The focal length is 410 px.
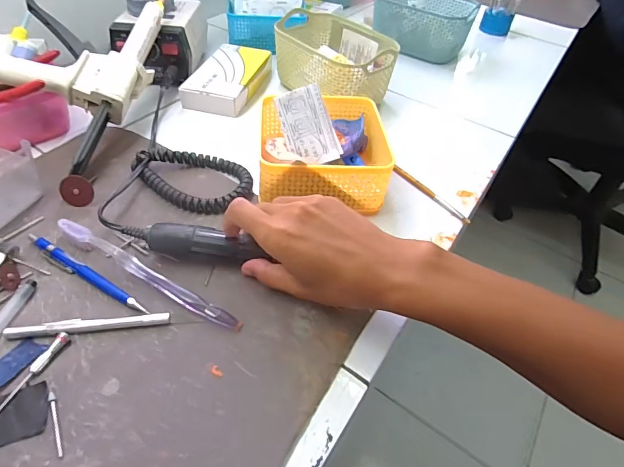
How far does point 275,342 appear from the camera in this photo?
32.0cm

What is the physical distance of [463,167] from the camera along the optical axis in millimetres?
496

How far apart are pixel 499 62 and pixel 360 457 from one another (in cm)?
90.1

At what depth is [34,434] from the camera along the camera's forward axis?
0.887 feet

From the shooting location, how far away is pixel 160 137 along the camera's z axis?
1.643 feet

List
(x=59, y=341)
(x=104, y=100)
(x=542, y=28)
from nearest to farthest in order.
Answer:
(x=59, y=341) < (x=104, y=100) < (x=542, y=28)

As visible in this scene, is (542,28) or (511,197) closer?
(542,28)

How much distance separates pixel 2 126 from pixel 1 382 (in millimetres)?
299

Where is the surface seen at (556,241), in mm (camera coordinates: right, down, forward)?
(854, 15, 1453)

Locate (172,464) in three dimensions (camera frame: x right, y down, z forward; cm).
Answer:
(-8.4, 13.6, 26.3)

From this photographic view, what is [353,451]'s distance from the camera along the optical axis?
0.978 m

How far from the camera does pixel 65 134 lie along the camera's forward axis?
478 millimetres

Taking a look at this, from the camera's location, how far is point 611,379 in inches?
11.34

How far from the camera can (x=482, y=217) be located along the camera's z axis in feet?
5.191

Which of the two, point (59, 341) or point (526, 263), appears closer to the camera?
point (59, 341)

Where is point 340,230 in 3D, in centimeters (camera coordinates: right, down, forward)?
(2.1, -0.5, 30.1)

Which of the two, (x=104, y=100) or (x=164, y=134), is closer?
(x=104, y=100)

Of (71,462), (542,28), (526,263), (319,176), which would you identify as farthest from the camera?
(526,263)

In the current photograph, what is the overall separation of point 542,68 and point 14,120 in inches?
34.00

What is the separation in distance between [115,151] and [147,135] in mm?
42

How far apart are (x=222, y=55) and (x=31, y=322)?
0.430 m

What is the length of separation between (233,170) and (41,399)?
10.00 inches

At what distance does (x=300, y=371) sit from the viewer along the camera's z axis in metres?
0.310
